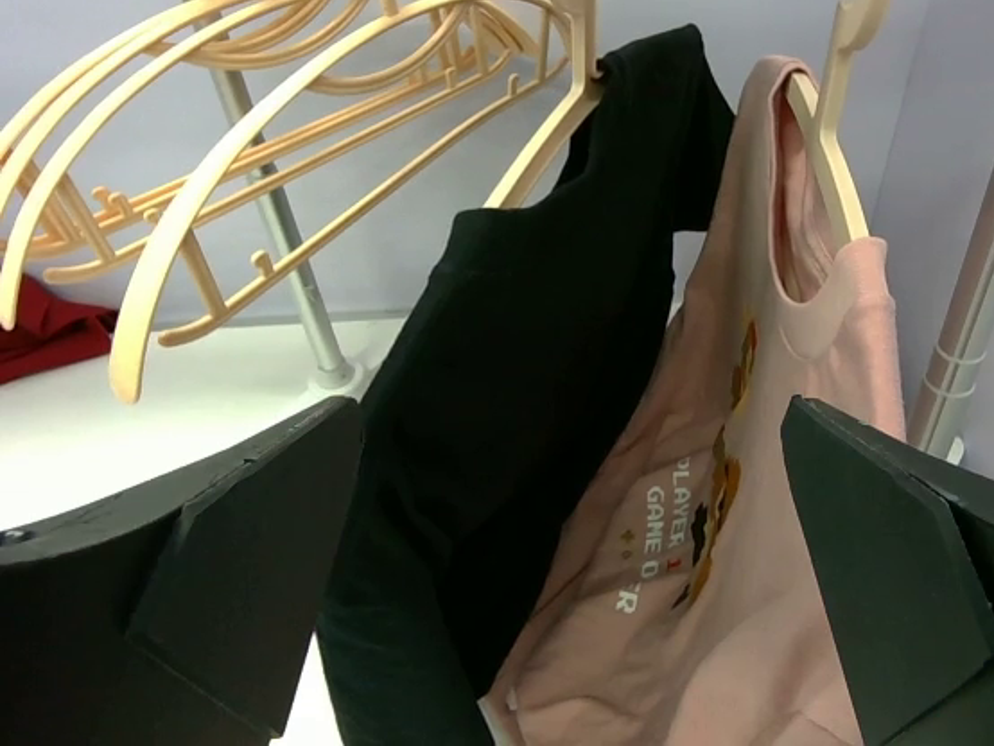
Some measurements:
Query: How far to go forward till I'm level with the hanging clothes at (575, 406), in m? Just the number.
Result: 0.147
